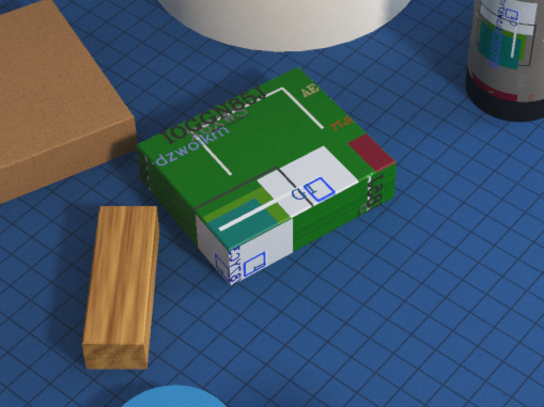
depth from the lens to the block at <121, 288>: 67 centimetres
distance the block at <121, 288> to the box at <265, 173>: 9 centimetres
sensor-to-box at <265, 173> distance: 71 centimetres
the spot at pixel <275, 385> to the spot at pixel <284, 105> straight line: 15 centimetres
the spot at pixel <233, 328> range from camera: 68 centimetres
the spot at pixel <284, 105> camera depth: 74 centimetres
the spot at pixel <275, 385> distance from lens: 66 centimetres
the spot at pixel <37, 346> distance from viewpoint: 68 centimetres
